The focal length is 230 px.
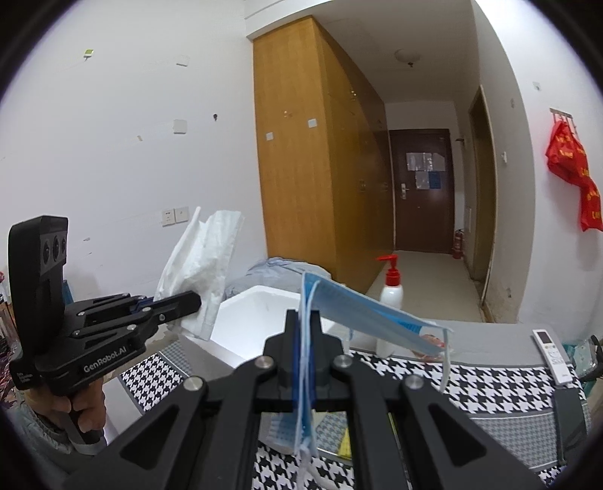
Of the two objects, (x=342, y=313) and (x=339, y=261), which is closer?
(x=342, y=313)

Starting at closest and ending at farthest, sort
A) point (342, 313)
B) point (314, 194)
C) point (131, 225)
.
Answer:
point (342, 313)
point (131, 225)
point (314, 194)

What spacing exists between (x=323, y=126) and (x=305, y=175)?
360 mm

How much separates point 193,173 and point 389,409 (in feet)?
4.664

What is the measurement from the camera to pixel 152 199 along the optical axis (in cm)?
100.3

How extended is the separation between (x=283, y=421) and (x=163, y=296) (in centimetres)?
13.8

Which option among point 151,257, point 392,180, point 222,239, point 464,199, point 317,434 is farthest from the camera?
point 392,180

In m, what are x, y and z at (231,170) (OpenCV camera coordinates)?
(-0.477, -0.587, 1.443)

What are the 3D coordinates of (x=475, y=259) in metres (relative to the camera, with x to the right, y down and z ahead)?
(2.054, 0.034, 2.164)

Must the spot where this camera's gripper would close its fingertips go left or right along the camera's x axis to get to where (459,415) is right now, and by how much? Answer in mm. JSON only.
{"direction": "right", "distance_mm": 47}

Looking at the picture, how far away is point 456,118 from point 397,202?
72.79 inches

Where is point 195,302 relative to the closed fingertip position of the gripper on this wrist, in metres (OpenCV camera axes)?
(-0.088, 0.001, 0.042)

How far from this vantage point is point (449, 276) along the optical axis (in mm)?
2438

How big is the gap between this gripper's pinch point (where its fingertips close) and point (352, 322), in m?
0.032

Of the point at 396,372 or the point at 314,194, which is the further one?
the point at 314,194

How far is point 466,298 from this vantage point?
1.898 meters

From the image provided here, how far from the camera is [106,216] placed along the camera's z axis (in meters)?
0.789

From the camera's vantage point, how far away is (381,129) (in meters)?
2.803

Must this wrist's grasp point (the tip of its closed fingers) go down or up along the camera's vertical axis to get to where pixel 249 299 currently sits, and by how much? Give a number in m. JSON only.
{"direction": "down", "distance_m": 0.033}

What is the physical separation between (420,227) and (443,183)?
0.831 m

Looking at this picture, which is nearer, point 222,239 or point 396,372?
point 222,239

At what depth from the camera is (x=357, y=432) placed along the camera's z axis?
0.046 meters

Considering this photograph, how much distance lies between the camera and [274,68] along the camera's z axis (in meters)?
1.340

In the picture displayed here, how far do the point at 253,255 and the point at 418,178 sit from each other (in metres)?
2.981

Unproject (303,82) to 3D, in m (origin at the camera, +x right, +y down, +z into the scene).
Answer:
(0.015, -1.217, 1.279)

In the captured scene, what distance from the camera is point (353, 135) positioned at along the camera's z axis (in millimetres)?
1762

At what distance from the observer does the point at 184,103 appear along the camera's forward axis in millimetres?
1032
